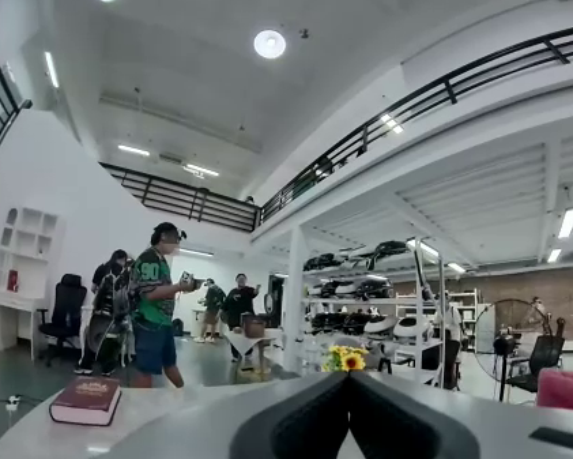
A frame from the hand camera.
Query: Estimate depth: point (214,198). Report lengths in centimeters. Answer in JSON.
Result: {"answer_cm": 541}
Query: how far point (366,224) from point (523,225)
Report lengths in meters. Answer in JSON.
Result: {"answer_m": 2.96}
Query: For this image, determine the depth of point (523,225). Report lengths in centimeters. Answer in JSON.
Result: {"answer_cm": 214}
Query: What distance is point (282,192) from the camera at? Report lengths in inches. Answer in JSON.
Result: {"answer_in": 193}
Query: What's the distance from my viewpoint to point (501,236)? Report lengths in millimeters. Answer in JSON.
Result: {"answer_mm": 2671}
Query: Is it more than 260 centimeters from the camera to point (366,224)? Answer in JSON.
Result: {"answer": true}
